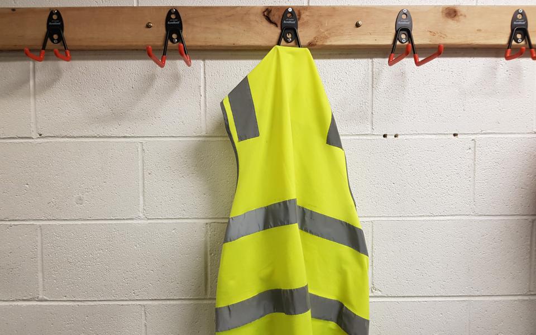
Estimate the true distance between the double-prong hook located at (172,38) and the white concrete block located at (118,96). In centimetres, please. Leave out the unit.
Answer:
19.6
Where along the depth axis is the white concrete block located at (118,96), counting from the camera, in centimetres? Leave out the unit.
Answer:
86.4
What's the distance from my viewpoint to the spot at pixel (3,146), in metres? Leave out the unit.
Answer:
0.862
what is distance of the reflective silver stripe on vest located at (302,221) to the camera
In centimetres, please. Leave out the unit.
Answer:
78.8
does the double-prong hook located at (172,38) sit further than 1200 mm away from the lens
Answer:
No.
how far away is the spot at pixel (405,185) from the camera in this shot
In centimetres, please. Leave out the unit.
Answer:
87.9
